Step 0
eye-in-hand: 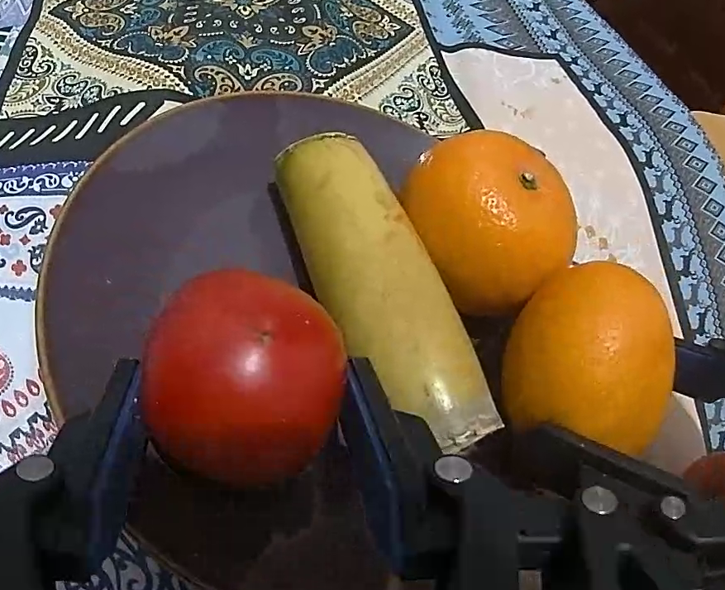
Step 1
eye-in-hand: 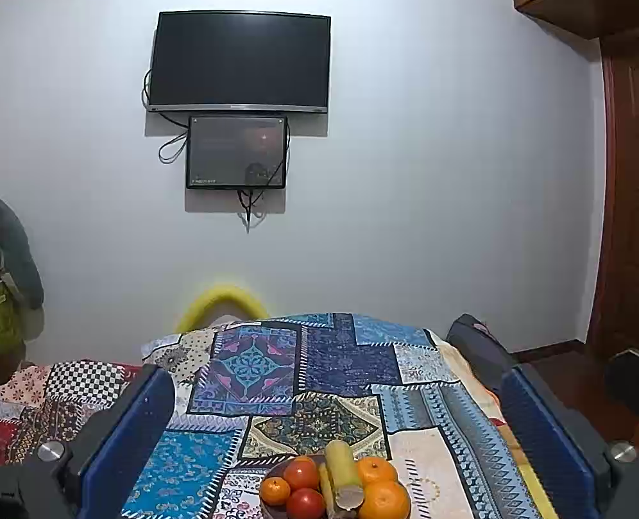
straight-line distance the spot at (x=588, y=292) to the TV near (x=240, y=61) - 2362 millimetres
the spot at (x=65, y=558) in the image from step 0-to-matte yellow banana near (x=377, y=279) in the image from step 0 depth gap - 80 millimetres
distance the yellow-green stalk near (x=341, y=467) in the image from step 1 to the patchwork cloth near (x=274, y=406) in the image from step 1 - 284 millimetres
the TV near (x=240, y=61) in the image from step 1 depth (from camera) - 1420 millimetres
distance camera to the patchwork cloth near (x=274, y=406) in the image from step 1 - 698 millimetres
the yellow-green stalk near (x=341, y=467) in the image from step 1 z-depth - 437 millimetres
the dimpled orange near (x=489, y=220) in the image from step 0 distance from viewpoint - 154 millimetres
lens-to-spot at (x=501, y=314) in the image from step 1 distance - 1994 millimetres
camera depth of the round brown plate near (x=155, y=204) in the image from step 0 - 152 millimetres
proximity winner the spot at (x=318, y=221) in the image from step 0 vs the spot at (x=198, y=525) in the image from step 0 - the spot at (x=198, y=525) in the image from step 0
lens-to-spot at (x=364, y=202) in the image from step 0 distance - 150 millimetres
